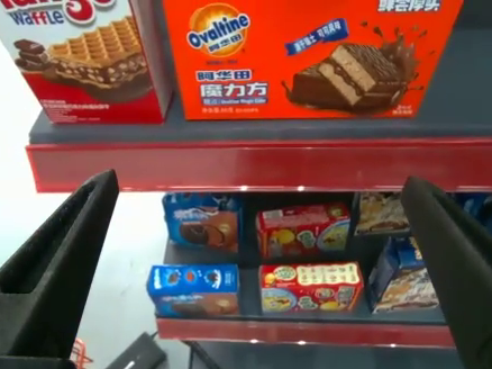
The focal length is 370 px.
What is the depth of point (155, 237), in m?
1.29
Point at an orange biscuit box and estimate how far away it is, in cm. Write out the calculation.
Position in the image: (281, 57)
Endpoints: (175, 60), (438, 60)
Span in the image = 438 - 175 = 263 px
True span ≈ 16.6 cm
Depth = focal length · true span / span in the image = 370 · 16.6 / 263 = 23.4 cm
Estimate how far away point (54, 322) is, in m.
0.08
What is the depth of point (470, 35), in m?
0.33
